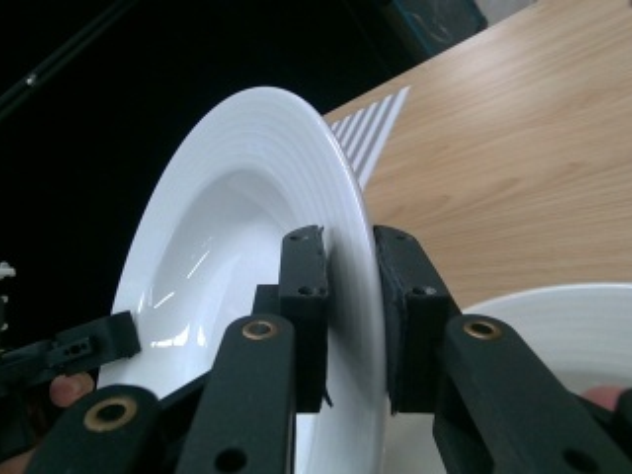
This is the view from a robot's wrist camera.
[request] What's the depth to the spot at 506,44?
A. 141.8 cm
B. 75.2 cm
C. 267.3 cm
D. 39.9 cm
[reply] D
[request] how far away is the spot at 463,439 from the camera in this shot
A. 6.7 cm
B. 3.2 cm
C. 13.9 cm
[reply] A
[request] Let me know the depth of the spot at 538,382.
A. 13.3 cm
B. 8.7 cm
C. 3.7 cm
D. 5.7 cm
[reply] D
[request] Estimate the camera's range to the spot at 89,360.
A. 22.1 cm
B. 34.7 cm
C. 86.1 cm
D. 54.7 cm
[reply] A
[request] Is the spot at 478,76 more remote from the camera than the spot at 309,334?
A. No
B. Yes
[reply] B
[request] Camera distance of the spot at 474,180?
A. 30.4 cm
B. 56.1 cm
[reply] A
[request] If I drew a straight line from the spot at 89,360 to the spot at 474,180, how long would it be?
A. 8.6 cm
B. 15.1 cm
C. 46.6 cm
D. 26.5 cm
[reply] D
